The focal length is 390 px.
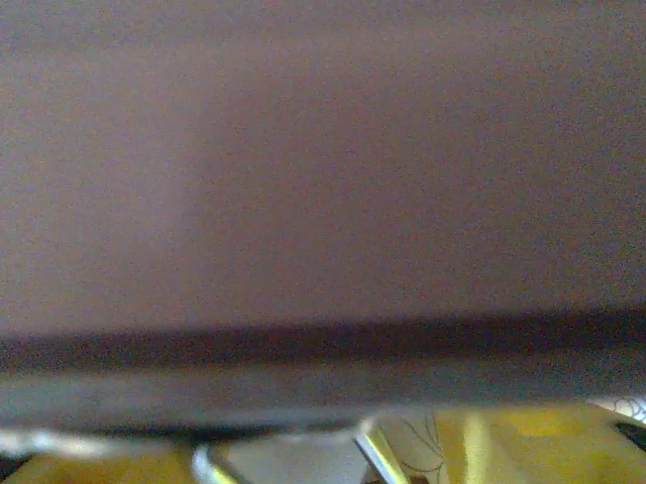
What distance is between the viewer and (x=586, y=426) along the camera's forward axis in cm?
6.3

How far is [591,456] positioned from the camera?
0.192 ft

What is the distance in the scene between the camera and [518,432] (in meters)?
0.064

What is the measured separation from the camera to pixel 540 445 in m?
0.059

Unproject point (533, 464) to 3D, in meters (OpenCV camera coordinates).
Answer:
(0.029, 0.031, 0.054)

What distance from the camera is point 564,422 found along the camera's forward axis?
67mm

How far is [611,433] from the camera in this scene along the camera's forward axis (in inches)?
2.39

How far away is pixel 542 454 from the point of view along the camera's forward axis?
0.057 metres

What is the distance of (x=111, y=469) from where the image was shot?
5.9 cm

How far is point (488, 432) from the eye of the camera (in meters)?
0.065
